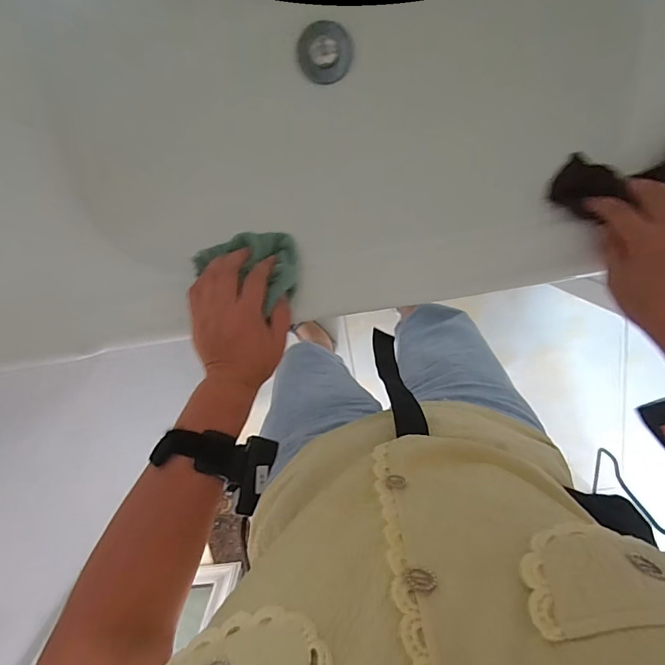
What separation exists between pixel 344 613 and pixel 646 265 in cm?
34.8

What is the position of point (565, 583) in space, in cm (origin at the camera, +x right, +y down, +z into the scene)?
(9.5, 10.2, 17.5)

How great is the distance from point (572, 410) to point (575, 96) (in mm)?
1032

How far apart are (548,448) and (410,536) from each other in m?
0.304

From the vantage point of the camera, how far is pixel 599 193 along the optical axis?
1.264 feet

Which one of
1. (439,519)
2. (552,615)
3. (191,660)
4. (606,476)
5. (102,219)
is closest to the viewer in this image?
(552,615)

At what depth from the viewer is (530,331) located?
1.292 meters

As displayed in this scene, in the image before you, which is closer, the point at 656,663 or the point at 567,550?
the point at 656,663

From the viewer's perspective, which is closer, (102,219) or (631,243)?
(631,243)

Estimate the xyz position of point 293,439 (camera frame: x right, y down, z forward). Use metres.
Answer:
(-0.047, 0.128, 0.516)

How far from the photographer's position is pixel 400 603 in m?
0.187

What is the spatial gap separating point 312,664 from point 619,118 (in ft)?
1.596

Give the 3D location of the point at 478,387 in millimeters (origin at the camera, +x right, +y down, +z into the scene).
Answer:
(175, 66, 517)

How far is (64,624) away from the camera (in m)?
0.274

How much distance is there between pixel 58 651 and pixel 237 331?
0.812 feet

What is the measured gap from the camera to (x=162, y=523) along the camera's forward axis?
1.056 ft

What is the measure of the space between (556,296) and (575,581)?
117.7 centimetres

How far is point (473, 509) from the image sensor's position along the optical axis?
0.775ft

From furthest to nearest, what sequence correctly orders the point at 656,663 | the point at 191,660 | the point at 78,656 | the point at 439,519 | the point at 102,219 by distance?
the point at 102,219 > the point at 78,656 > the point at 439,519 > the point at 191,660 > the point at 656,663

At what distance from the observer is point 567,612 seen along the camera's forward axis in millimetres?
167

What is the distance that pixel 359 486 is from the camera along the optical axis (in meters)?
0.278

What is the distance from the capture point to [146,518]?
32.1cm

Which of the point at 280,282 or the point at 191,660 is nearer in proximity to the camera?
the point at 191,660
